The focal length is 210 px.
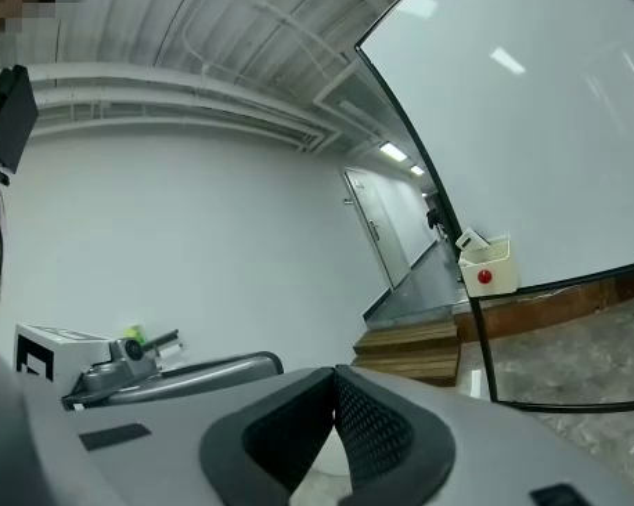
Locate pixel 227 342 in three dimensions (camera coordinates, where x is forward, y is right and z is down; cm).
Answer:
(128.4, -60.5, 59.1)

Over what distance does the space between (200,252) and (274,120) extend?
1475 mm

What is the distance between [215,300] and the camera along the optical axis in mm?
1335

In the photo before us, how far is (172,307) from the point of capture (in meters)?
1.139

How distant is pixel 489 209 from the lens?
1.385 ft

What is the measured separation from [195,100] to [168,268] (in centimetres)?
127.9

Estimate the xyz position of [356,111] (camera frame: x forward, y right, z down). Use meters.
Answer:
(2.333, 0.470, -1.801)

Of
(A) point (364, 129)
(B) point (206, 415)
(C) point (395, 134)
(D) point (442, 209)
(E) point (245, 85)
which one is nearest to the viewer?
(B) point (206, 415)

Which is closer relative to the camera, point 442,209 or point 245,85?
point 442,209

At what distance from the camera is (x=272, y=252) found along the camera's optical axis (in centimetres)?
179.1

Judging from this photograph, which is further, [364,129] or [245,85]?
[364,129]

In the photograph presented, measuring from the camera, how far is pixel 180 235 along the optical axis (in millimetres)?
1322

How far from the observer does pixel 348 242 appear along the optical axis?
2.596m

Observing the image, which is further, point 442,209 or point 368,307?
point 368,307

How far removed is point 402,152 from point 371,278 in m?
2.840

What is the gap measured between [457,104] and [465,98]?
0.084 feet

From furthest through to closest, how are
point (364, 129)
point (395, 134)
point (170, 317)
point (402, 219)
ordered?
point (402, 219)
point (395, 134)
point (364, 129)
point (170, 317)

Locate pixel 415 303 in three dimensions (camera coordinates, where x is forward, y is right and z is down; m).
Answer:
(2.152, 1.111, 0.568)

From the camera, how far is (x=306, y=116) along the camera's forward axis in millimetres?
2024

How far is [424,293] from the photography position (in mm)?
2313

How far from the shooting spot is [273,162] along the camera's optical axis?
2.194m

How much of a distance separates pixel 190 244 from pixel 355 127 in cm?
267.6

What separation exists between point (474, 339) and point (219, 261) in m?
2.130
